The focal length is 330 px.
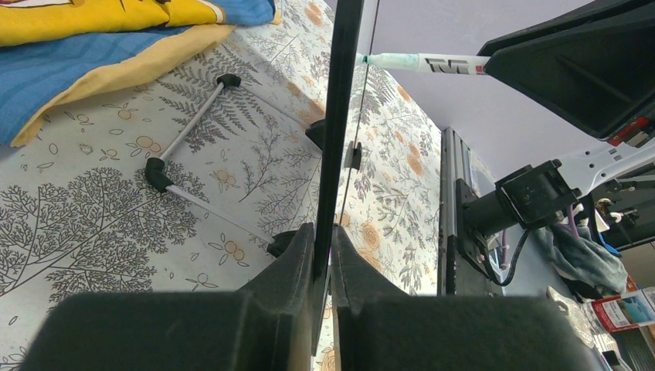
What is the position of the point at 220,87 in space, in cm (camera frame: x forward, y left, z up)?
(31.5, 10.3, 9.6)

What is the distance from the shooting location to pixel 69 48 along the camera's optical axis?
21.2 cm

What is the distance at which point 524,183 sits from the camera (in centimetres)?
47.2

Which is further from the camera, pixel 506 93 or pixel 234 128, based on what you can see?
pixel 506 93

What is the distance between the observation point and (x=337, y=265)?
96mm

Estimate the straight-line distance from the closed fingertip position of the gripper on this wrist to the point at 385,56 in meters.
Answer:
0.109

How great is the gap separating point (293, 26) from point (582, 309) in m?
0.820

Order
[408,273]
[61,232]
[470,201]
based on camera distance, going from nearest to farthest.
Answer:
1. [61,232]
2. [408,273]
3. [470,201]

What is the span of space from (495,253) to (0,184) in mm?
606

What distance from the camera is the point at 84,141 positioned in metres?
0.206

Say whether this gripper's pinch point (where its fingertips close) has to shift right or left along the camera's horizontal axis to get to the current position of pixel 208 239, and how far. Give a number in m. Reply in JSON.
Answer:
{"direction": "left", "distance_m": 0.081}

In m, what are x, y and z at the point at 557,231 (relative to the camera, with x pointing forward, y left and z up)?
(0.785, -0.545, -0.102)

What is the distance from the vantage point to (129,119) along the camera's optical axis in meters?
0.235

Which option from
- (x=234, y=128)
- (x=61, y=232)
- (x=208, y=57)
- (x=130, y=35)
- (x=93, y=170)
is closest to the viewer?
(x=61, y=232)

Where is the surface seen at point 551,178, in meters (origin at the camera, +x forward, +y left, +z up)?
(0.458, -0.309, 0.014)

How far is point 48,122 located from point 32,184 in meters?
0.044

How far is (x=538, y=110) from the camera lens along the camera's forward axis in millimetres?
724

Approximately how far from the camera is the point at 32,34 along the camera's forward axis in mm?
193

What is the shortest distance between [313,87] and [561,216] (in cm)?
38.9

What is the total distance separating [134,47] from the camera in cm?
23.7

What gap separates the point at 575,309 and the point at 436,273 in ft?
1.444

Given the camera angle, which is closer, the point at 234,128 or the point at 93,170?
the point at 93,170

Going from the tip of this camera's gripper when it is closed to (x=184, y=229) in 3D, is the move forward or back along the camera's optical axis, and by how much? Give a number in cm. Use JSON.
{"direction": "forward", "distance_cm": 7.3}

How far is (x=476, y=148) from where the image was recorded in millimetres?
813

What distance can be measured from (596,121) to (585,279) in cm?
73.9

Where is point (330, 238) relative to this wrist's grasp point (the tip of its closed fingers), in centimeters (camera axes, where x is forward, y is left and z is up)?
(-3.1, -0.3, 0.1)

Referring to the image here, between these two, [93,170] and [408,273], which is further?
[408,273]
